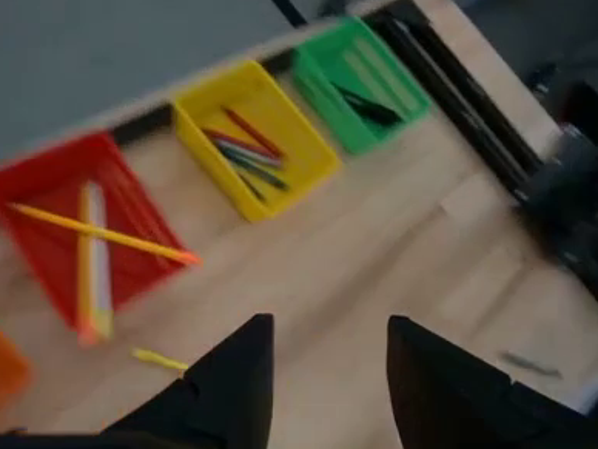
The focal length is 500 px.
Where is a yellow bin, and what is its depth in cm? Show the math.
Position in the image: (244, 90)
Edge pixels: (209, 172), (293, 103)
Size in pixels = √((293 - 209)² + (172 - 103)²) = 109 px
Actual size ≈ 11.9 cm
Depth = focal length × actual size / size in pixels = 500 × 11.9 / 109 = 54.6 cm
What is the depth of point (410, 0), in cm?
72.9
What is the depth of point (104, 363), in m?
0.43
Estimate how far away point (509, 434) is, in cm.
6.0
